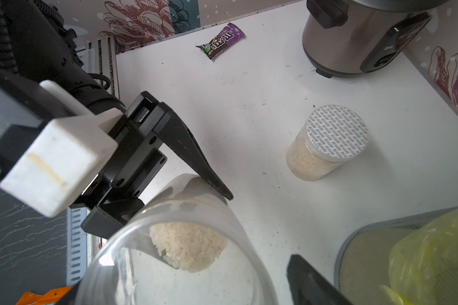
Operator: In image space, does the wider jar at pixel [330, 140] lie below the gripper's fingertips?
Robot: No.
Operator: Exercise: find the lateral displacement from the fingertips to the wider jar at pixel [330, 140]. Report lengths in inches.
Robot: 7.3 in to the right.
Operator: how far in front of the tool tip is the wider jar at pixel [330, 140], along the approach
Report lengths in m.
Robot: 0.199 m.
